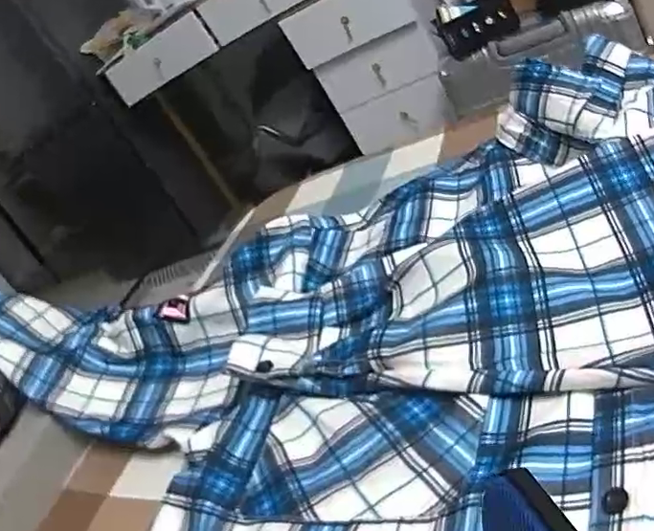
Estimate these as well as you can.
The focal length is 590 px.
Relative to the camera, the dark fridge at (21, 55) sits at a depth of 1.74 m.
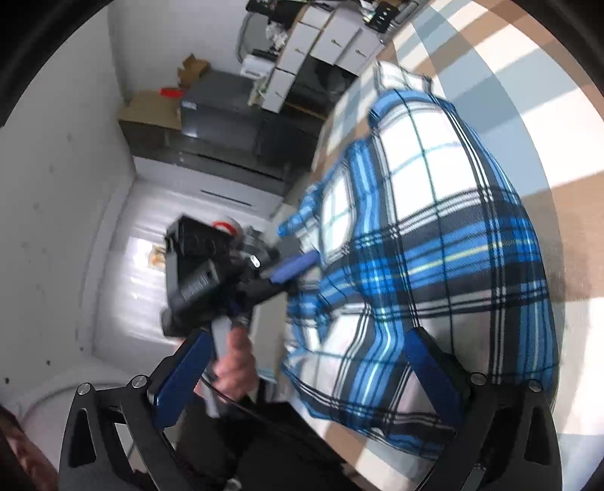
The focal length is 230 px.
Relative to the camera, the spot at (319, 98) sits at a depth of 1.54 m.
